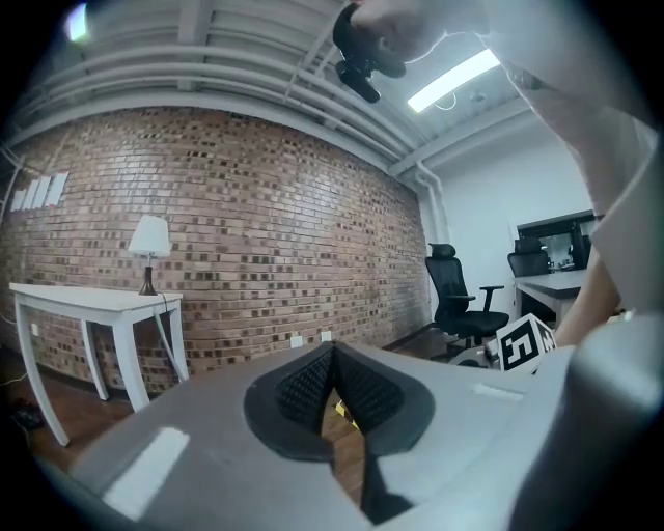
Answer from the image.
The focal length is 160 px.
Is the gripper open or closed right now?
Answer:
It looks closed or nearly closed, with the finger tips meeting.
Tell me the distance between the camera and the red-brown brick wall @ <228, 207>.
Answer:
0.93 m.
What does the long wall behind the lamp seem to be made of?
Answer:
Brick
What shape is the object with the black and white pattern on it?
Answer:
A cube
